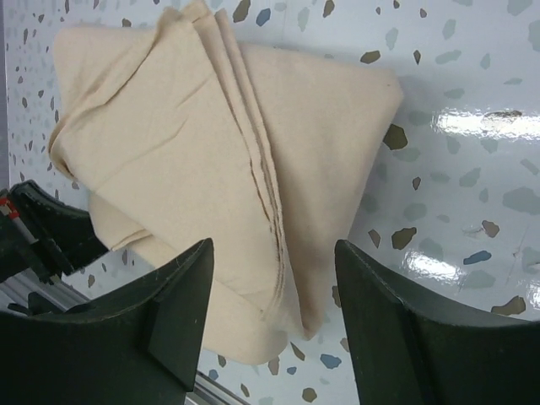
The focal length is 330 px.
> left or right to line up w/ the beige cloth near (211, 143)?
left
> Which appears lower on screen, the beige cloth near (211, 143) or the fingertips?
The fingertips are lower in the image.
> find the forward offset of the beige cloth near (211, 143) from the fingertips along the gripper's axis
8.5 centimetres or so.
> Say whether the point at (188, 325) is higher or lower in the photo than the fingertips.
The point at (188, 325) is lower in the photo.
